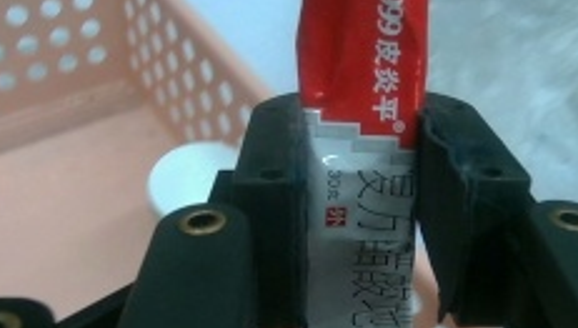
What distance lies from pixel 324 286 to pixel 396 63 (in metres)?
0.043

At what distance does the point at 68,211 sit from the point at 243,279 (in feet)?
0.678

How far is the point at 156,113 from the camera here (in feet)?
0.944

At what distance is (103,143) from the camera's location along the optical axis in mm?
278

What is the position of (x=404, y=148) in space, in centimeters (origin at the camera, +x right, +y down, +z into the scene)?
(2.1, -0.3, 9.8)

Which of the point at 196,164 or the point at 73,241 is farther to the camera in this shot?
the point at 73,241

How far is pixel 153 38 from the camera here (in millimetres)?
252

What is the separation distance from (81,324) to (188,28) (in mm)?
164

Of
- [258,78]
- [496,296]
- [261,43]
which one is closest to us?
[496,296]

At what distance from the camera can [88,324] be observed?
7.2 centimetres

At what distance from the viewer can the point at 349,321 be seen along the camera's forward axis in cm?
9.9

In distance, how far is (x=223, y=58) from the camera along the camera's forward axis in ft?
0.667

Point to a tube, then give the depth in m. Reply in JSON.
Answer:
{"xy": [359, 126], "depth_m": 0.098}

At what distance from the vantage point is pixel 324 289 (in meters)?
0.100

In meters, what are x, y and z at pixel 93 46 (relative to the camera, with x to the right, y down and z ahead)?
(-0.098, -0.059, 0.282)

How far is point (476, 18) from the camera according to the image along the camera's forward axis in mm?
372

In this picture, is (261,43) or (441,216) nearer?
(441,216)

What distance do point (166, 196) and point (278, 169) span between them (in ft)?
0.387
